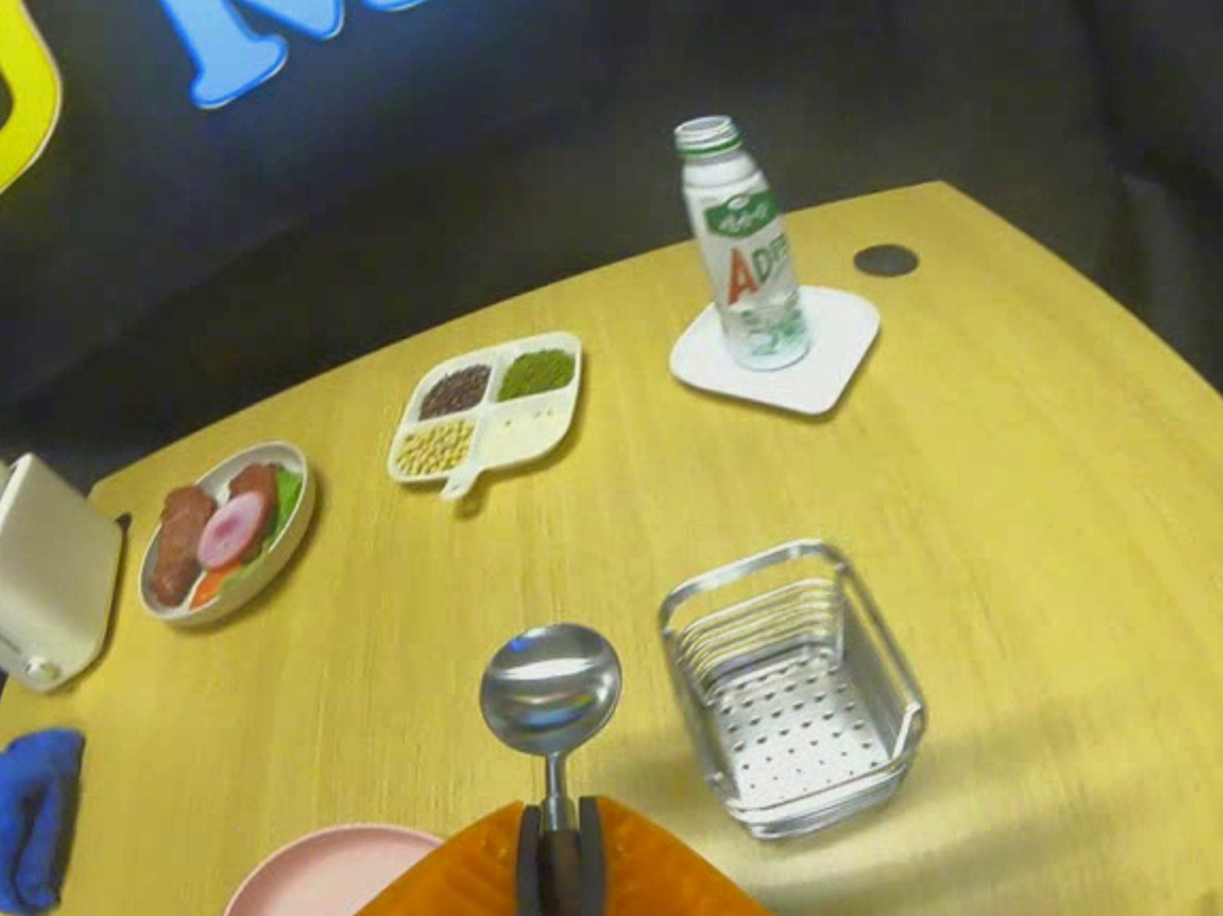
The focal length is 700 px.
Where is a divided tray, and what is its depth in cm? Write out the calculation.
Location: (488, 407)
Edges: (387, 462), (584, 364)
Apparent size = √((584 - 387)² + (462 - 364)²) = 220 px
True size ≈ 17.4 cm
Depth = focal length · true size / apparent size = 700 · 17.4 / 220 = 55.4 cm
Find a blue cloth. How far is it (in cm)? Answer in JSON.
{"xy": [13, 821], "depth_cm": 34.0}
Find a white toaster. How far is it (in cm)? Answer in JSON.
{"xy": [28, 571], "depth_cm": 46.7}
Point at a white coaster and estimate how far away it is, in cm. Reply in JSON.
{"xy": [812, 378], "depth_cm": 42.1}
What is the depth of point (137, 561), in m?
0.617
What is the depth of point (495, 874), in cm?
11.0
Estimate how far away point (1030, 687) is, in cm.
23.7
